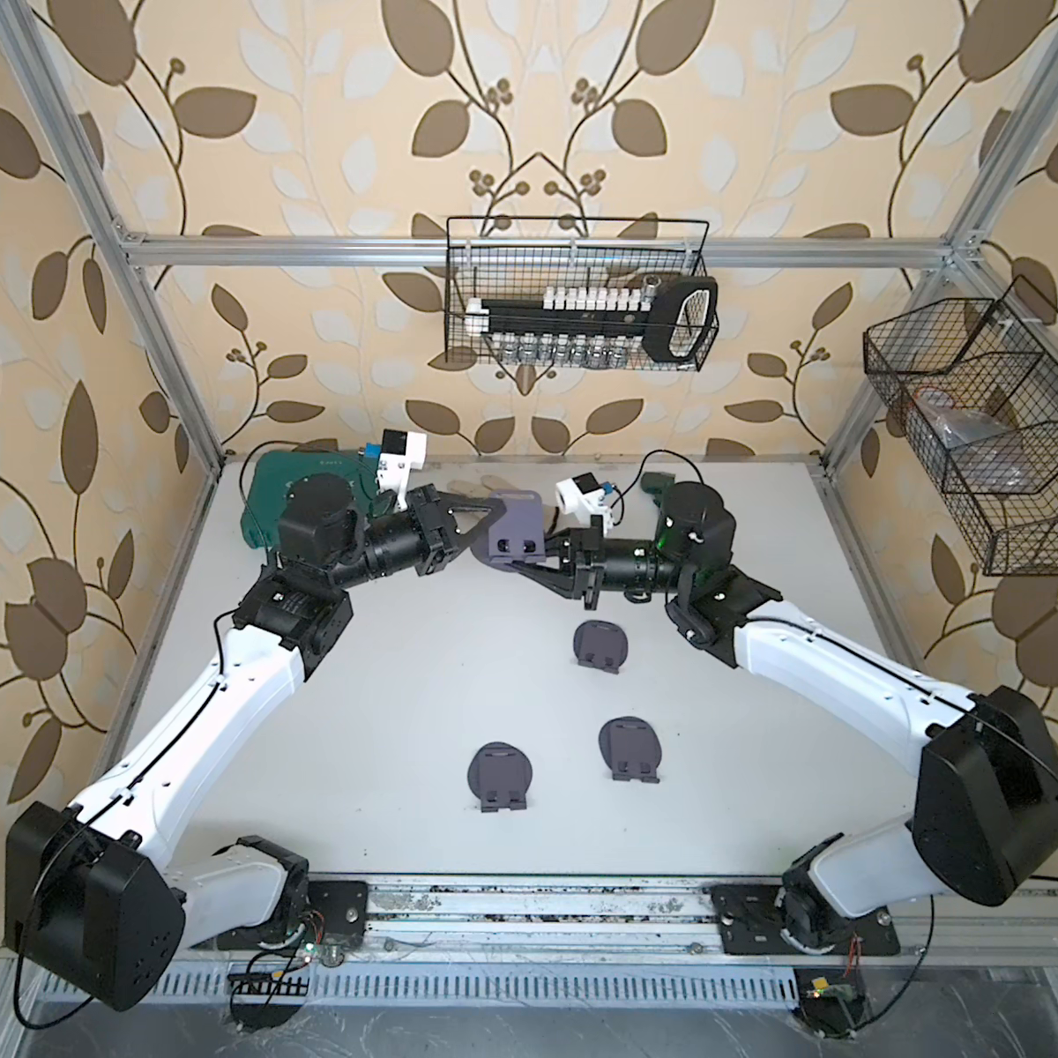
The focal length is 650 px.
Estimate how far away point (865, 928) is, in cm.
74.6
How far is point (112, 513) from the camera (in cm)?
96.1
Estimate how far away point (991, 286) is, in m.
0.857
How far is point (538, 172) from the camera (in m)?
0.862
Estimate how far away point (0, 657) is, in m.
0.744
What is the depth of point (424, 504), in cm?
61.0
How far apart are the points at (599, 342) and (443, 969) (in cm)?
78.3
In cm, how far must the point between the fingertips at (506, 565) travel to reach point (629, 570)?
13.0
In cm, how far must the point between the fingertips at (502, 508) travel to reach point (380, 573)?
14.7
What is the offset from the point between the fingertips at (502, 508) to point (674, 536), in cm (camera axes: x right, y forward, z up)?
16.3, -5.8, -2.8
